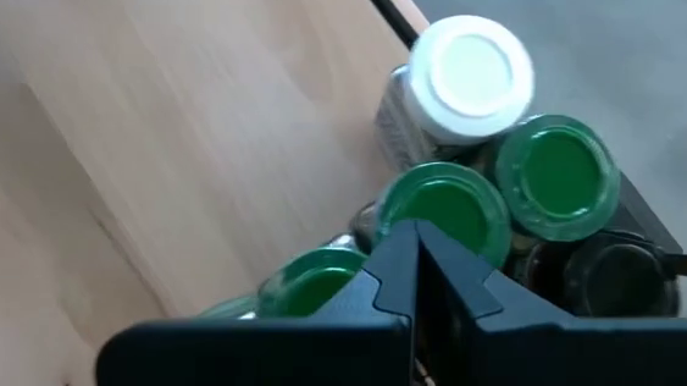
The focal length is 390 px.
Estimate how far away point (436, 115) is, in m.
0.134
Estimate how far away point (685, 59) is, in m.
1.268
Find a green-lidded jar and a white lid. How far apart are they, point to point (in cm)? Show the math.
Green-lidded jar: pixel (557, 174), depth ≈ 13.5 cm
White lid: pixel (470, 86), depth ≈ 13.6 cm
Gap across the image ≈ 4.2 cm
Depth gap = 13.6 - 13.5 = 0.1 cm
Total distance = √(gap across the image² + depth gap²) = √(4.2² + 0.1²) = 4.2 cm
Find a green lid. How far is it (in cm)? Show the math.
Pixel: (442, 194)
Edge pixels: (382, 196), (509, 222)
Size in pixels = √((509 - 382)² + (222 - 196)²) = 130 px
Physical size ≈ 4.3 cm
Distance from the camera = focal length · physical size / size in pixels = 390 · 4.3 / 130 = 12.9 cm
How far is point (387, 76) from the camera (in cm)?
24.7
